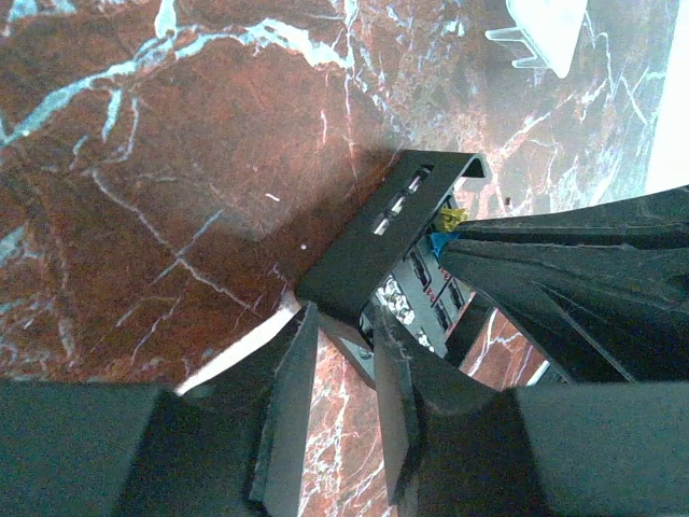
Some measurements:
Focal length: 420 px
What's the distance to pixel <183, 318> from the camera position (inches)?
5.0 in
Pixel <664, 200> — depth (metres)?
0.120 m
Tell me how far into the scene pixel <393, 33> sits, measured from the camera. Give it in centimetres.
16.2 cm
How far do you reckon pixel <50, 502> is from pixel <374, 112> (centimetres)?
15.8 cm
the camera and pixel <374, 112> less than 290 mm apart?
yes
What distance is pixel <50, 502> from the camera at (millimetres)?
29 mm
